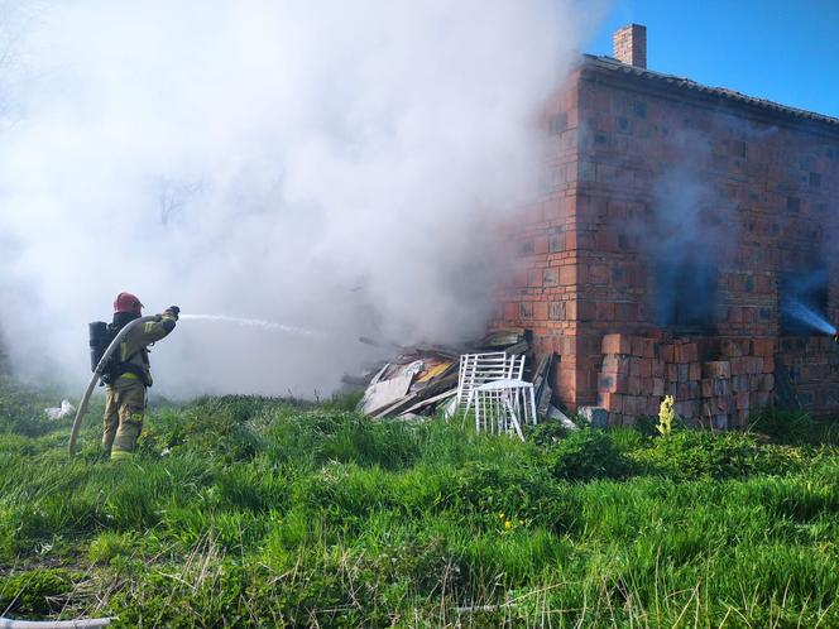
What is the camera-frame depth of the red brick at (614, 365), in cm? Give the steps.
Opposite edges: (601, 363), (628, 363)
Physical size across the line of sight ≈ 33.8 cm
Size in the image = 628 - 601 = 27 px
Focal length ≈ 670 px
Distance from the camera = focal length × physical size / size in the image = 670 × 33.8 / 27 = 838.7 cm
